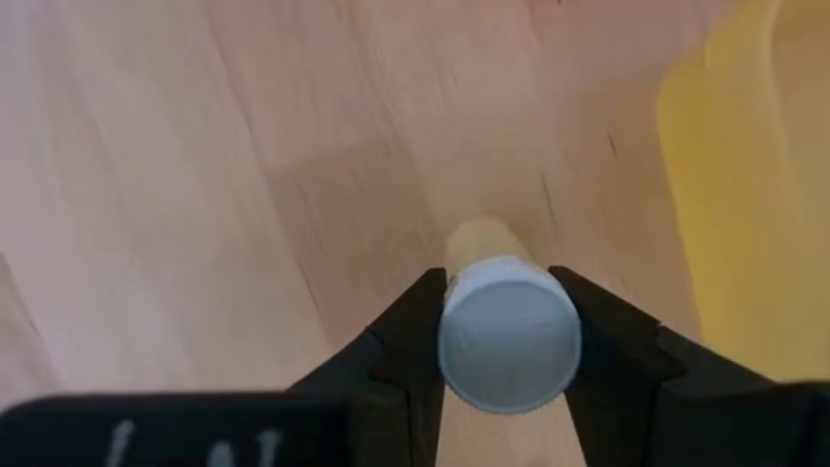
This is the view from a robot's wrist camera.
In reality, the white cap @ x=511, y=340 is 25 mm wide.
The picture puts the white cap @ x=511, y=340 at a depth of 80 mm.
